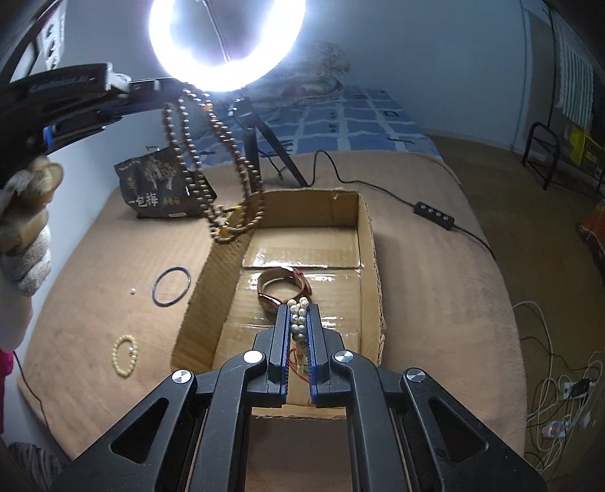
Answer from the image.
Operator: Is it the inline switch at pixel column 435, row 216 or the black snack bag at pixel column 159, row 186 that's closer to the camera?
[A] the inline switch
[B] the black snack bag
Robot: [A]
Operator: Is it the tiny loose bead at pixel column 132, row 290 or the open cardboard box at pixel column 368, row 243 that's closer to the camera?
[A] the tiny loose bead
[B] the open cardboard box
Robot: [B]
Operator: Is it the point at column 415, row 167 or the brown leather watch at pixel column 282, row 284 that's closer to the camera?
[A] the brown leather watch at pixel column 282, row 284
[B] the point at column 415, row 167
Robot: [A]
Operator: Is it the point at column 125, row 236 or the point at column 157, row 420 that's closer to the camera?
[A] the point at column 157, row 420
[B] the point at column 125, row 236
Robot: [A]
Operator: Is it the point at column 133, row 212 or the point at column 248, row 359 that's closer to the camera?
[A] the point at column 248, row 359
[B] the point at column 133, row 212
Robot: [A]
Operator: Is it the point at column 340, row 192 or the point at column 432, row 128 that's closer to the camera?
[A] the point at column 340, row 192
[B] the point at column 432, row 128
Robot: [A]
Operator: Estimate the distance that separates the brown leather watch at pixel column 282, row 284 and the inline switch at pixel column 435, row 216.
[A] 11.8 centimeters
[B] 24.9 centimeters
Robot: [B]
